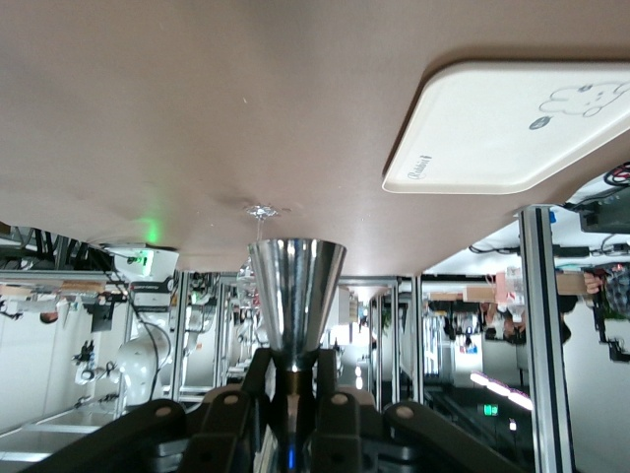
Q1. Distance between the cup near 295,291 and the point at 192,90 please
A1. 28.2 cm

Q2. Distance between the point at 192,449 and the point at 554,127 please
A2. 45.8 cm

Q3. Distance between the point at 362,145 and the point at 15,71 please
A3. 34.7 cm

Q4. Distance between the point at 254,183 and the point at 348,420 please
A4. 53.9 cm

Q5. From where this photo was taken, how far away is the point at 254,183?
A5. 61.4 cm.

